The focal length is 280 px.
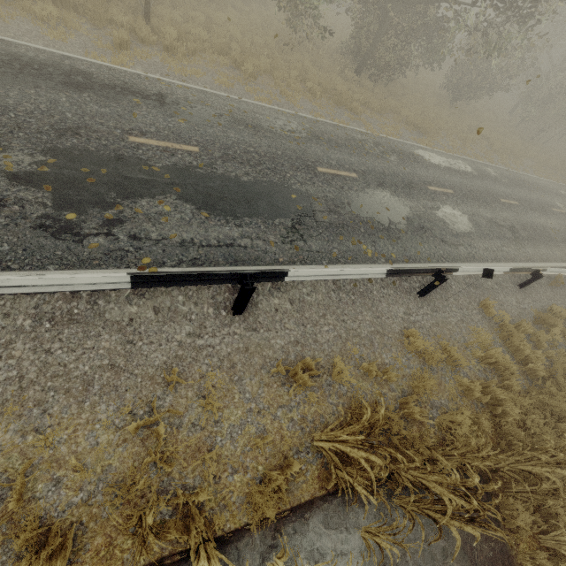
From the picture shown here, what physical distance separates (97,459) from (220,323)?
2.41 meters

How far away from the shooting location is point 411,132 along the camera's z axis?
585 inches

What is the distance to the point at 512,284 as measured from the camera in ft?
31.4

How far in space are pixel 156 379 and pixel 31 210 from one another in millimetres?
3530

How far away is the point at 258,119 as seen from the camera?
9211mm

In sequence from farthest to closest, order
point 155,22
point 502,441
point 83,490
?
point 155,22 → point 502,441 → point 83,490

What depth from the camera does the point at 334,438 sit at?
3869 millimetres

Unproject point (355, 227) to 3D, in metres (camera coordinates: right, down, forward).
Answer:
(2.00, -1.51, 7.75)

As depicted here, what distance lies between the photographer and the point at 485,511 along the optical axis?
3.49m

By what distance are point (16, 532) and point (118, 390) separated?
1.55m

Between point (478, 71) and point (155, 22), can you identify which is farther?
point (478, 71)

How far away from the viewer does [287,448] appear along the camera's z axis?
4.23 meters

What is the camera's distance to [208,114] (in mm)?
8258

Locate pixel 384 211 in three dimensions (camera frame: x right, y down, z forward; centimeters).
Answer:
(312, -220, 873)

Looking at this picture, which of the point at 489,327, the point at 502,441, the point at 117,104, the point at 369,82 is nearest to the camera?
the point at 502,441

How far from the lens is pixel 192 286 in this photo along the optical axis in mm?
5137

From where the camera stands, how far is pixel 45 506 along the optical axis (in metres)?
3.08

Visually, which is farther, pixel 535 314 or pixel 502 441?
pixel 535 314

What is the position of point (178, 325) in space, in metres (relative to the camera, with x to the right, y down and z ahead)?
(-1.74, 0.71, 4.70)

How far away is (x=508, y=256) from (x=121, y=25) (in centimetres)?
1615

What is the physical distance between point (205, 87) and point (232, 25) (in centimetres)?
608

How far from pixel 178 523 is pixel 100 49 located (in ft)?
39.7

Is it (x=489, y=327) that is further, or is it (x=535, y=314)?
(x=535, y=314)
